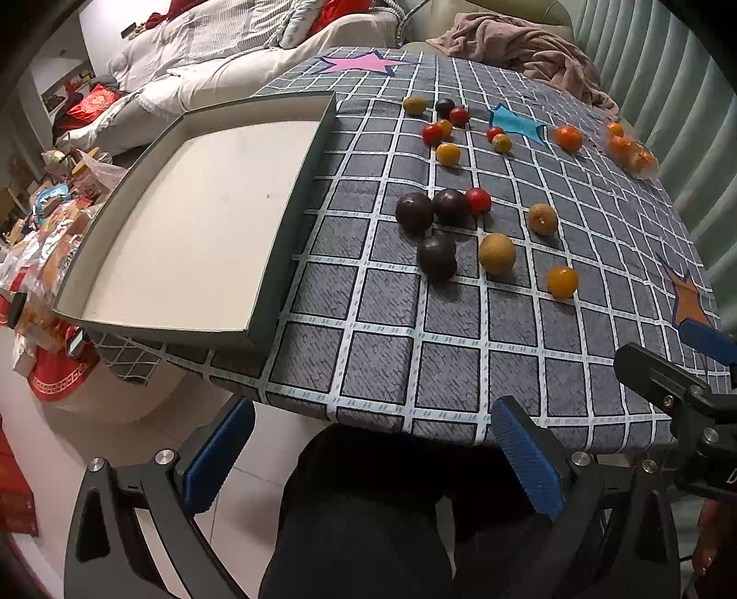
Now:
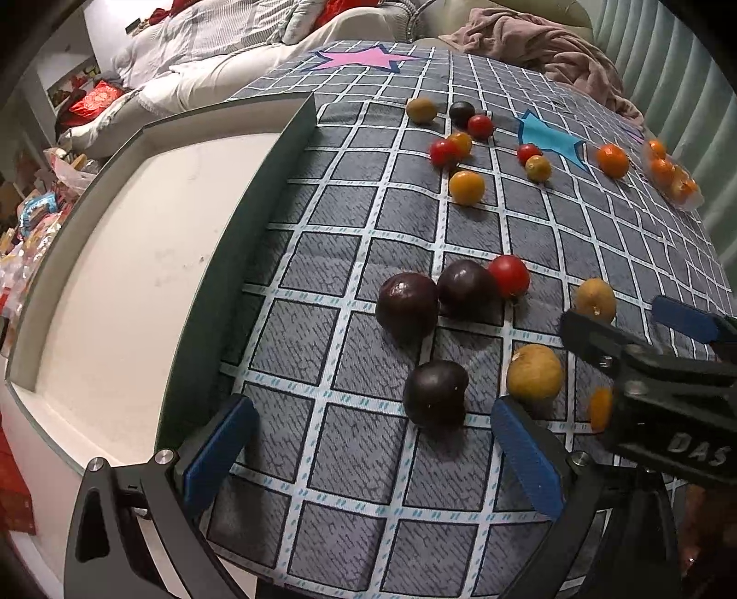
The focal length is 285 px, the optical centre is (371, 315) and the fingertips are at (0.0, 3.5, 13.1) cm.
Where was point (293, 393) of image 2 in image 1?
[343, 264]
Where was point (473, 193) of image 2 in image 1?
[452, 158]
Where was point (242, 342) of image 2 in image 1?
[304, 241]
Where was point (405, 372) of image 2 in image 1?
[416, 250]
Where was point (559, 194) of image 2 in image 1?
[519, 160]
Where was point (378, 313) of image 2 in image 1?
[396, 218]
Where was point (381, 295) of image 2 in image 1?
[397, 207]
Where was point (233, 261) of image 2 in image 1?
[300, 195]
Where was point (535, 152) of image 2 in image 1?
[499, 132]
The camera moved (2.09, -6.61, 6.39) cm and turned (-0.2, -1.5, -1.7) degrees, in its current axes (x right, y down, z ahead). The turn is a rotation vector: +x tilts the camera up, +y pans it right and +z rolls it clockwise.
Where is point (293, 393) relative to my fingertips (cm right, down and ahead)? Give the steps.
In image 1: (343, 264)
Lens distortion: small
Without the rotation = (343, 264) rotated by (0.2, 1.5, 1.7) degrees = (352, 262)
Parallax in y = 262 - 393 = -131 px
Pixels from centre = 262 - 315 = -53 px
Depth = (focal length × move down - pixels from centre × move ahead) / parallax = (285 × (-6.61) - (-53) × 6.39) / (-131) = (-1883.85 - (-338.67)) / (-131) = -1545.18 / (-131) = 11.8 cm
Right of the camera ≈ -3.4 cm
Down from the camera ≈ 3.4 cm
Offset = (right, down, depth) - fingertips = (-3.4, 3.4, 11.8) - (0.0, 3.5, 13.1) = (-3.4, -0.1, -1.3) cm
Between the fingers? maybe
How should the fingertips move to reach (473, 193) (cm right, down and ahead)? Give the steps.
In image 1: (452, 158)
Lens distortion: too large to triangulate
Depth by eye ≈ 15.1 cm
Right of the camera ≈ 6.1 cm
Down from the camera ≈ -7.2 cm
Offset = (right, down, depth) - fingertips = (6.1, -7.2, 15.1) - (0.0, 3.5, 13.1) = (6.1, -10.7, 2.0) cm
Between the fingers? no
